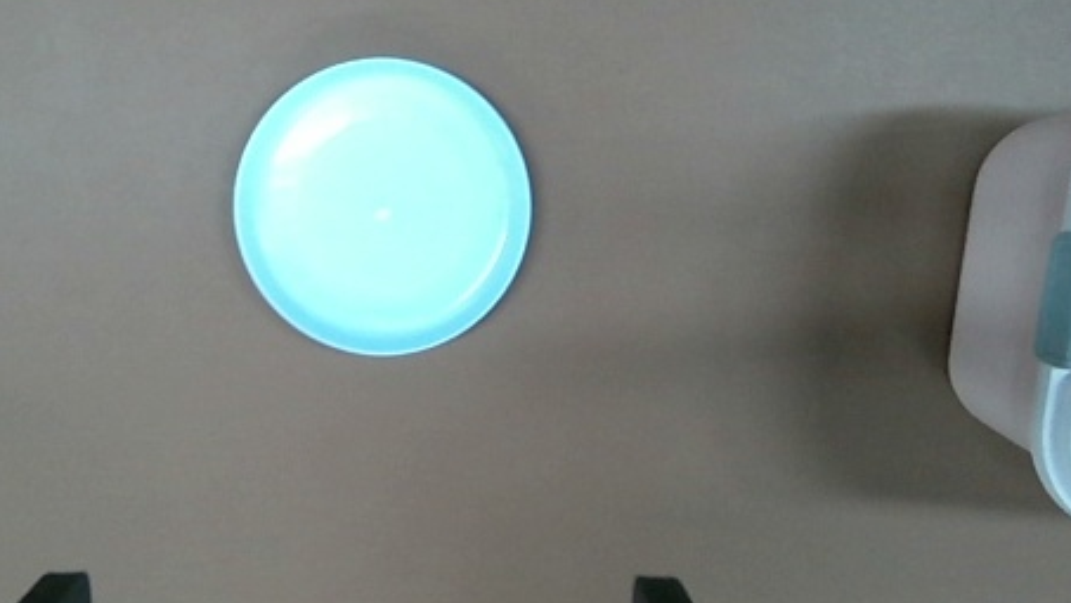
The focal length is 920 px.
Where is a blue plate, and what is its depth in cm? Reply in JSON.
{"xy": [381, 204], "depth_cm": 58.3}
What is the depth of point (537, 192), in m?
0.587
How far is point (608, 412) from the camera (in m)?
0.605
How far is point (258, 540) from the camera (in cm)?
62.7
